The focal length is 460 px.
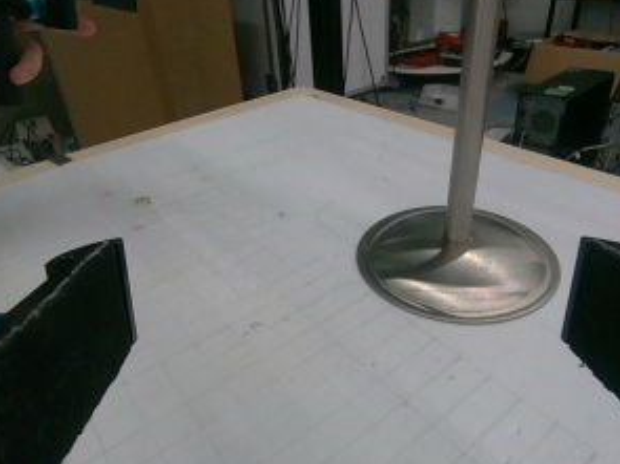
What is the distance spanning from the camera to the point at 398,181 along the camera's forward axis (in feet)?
1.544

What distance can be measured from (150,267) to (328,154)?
25.9 centimetres

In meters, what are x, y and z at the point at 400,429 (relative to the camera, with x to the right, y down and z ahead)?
(0.046, 0.102, 0.235)

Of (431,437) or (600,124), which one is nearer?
(431,437)

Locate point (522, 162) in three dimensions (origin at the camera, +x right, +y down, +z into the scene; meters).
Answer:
(0.222, -0.073, 0.485)

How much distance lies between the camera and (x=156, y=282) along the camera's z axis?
0.357m

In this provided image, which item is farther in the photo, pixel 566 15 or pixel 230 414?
pixel 566 15

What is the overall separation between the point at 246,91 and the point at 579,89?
57.02 inches

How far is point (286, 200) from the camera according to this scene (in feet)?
1.490

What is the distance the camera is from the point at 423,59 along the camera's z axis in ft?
9.217

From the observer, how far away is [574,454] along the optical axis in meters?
0.218

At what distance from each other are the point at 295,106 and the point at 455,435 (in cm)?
57.3

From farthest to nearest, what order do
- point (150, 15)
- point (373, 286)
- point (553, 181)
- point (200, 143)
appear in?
1. point (150, 15)
2. point (200, 143)
3. point (553, 181)
4. point (373, 286)

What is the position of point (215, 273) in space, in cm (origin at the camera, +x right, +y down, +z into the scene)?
(-7.5, 3.3, 36.0)

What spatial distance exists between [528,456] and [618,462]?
0.039 m

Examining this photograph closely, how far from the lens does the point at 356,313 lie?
0.310m

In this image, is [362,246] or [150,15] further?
[150,15]

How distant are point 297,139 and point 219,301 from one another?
12.36 inches

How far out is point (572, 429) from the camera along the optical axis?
22.9cm

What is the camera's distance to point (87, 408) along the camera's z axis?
0.242 ft

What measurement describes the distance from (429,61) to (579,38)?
0.780 meters

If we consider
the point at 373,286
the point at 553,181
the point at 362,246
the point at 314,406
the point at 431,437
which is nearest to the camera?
the point at 431,437

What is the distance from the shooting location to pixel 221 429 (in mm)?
242
